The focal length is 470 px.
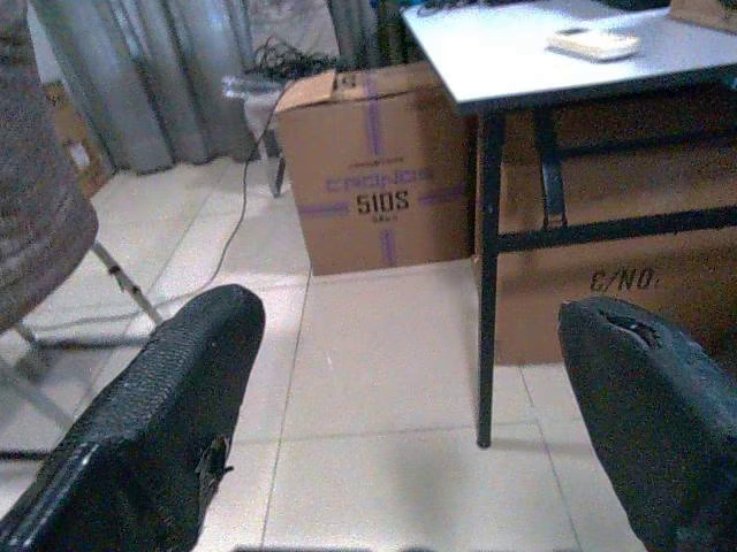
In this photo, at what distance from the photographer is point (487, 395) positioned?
83.4cm

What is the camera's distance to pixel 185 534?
7.0 centimetres

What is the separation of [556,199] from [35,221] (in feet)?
2.889

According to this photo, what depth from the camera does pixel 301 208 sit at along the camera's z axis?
4.134 ft

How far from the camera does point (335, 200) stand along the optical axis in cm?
124.2

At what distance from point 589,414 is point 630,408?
0.018 meters

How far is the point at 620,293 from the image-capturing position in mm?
908

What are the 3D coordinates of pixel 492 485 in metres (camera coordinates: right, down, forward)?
(0.222, 0.385, 0.851)

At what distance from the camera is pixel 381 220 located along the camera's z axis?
50.27 inches

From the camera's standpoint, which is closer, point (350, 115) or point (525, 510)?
point (525, 510)

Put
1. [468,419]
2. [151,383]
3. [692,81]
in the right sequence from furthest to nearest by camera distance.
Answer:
[468,419]
[692,81]
[151,383]

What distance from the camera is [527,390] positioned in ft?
3.261

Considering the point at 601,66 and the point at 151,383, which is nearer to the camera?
the point at 151,383

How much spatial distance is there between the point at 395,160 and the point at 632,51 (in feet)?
2.180

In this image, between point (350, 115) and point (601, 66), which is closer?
point (601, 66)

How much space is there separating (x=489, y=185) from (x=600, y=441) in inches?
22.70

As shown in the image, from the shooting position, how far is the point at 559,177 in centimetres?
65.8

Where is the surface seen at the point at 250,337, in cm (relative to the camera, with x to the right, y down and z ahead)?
(-2.4, 1.2, 9.2)

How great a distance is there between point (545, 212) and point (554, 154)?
3.20 inches

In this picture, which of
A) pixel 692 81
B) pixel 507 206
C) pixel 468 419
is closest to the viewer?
pixel 692 81

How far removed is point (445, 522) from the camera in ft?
2.661

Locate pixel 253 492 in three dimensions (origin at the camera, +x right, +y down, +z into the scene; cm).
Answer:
(-22.4, 41.9, 89.8)

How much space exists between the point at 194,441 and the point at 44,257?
998 mm
